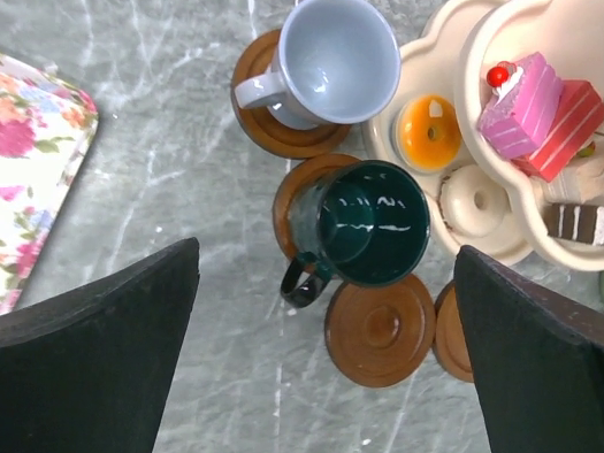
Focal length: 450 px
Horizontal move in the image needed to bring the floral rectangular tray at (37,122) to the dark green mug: right.
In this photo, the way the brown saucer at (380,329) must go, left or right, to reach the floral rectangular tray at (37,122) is left.
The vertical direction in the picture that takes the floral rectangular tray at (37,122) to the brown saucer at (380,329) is down.
